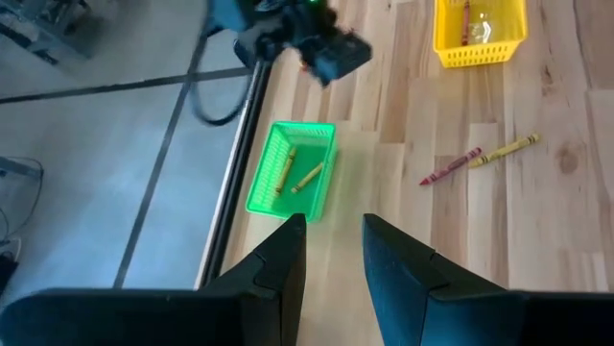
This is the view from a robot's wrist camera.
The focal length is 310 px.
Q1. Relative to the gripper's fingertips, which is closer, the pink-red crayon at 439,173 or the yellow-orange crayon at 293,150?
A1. the pink-red crayon

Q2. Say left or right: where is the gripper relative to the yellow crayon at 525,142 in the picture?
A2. left

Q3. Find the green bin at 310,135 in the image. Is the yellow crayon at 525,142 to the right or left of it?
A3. right

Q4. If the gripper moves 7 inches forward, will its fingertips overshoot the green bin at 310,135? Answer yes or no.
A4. no

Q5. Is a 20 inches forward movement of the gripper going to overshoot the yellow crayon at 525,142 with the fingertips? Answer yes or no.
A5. yes

